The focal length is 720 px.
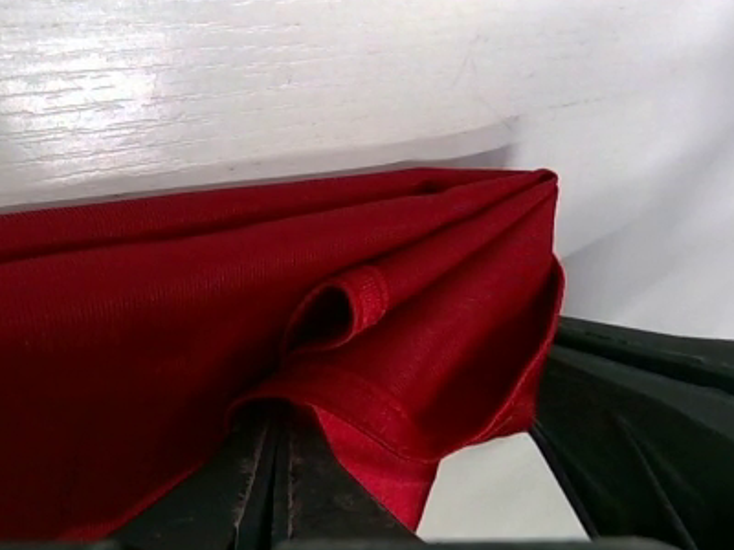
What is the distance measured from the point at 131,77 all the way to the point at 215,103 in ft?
0.046

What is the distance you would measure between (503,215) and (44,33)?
0.305 ft

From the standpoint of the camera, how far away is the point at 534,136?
0.166 metres

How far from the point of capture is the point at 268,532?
80mm

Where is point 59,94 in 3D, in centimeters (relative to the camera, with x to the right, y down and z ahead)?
(-3.9, -2.3, 8.9)

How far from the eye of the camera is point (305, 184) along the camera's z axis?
12.3cm

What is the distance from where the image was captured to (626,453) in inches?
6.85

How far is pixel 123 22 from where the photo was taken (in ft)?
0.297

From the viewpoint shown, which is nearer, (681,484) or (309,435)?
(309,435)

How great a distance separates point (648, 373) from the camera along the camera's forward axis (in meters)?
0.171

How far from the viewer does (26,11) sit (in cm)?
8.2

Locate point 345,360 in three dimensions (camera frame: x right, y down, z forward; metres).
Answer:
(-0.004, 0.015, 0.124)

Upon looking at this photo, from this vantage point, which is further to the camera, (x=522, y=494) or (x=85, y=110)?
(x=522, y=494)

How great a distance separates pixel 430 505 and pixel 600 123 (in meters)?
0.132

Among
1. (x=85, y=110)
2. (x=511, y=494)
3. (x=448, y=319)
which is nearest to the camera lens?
(x=85, y=110)

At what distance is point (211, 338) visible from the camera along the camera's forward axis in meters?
0.114

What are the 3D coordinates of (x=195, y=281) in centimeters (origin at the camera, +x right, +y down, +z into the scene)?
(-2.6, 0.1, 10.6)

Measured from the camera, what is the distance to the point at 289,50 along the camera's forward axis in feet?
0.361

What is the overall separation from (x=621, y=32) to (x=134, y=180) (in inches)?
4.63

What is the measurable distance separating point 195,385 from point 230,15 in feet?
0.187

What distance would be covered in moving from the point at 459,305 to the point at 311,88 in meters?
0.049

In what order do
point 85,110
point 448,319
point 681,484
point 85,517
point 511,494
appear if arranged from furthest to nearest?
point 511,494, point 681,484, point 448,319, point 85,517, point 85,110

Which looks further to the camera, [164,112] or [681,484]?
[681,484]
